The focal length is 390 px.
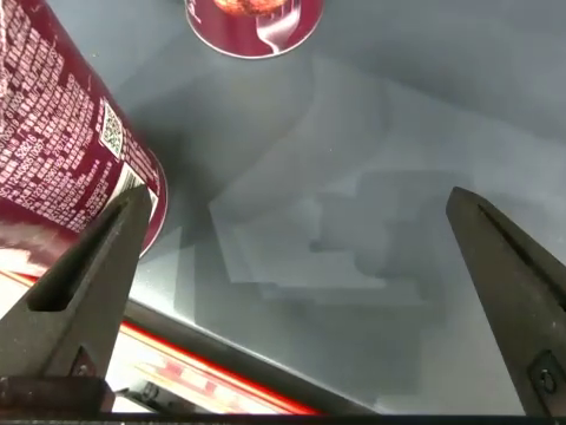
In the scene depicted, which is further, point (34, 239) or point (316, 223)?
point (316, 223)

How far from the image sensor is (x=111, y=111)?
0.107 metres

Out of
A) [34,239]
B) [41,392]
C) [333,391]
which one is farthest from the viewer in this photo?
[333,391]

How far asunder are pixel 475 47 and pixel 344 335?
149 mm

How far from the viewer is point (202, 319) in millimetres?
141

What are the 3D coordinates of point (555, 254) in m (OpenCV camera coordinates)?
(0.107, 0.017, 0.157)

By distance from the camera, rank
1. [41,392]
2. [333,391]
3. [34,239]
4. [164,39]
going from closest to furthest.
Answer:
[41,392], [34,239], [333,391], [164,39]

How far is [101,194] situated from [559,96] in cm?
19.9

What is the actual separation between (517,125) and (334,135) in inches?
3.24

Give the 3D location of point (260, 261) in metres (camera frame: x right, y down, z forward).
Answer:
(-0.009, 0.019, 0.149)

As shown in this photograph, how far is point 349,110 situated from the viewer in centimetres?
17.3

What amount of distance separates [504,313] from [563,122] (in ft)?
0.416

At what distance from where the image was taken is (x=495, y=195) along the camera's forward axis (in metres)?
0.164

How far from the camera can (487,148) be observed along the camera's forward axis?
0.171 m

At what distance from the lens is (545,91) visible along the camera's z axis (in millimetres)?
183

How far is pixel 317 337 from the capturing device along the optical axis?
141mm

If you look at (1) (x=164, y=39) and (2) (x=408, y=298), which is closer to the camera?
(2) (x=408, y=298)

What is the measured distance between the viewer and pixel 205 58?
0.179m

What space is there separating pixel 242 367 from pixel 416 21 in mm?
177

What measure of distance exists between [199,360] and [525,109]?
17.6 centimetres

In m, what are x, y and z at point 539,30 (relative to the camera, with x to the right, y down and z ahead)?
(0.126, -0.090, 0.195)

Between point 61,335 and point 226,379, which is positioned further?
point 226,379

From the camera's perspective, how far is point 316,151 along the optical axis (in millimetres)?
165
